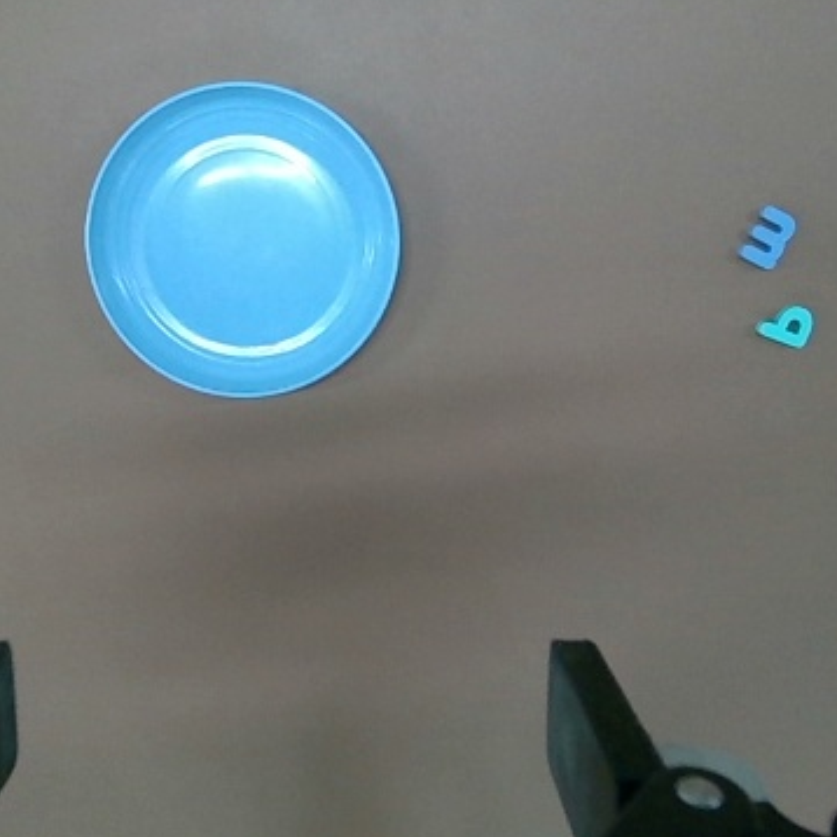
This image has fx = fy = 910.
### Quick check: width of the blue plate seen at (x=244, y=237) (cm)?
19.8 cm

